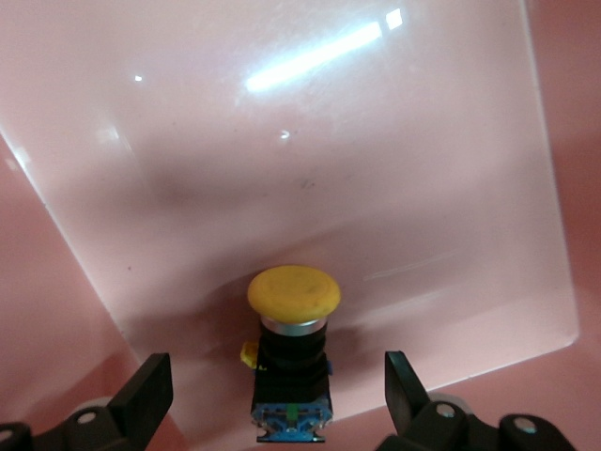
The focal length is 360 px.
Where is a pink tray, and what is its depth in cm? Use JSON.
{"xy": [330, 141], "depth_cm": 15.9}
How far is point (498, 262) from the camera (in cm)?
17.7
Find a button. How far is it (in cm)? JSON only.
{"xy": [292, 350], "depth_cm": 15.6}
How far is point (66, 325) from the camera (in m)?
0.157
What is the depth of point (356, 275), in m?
0.178
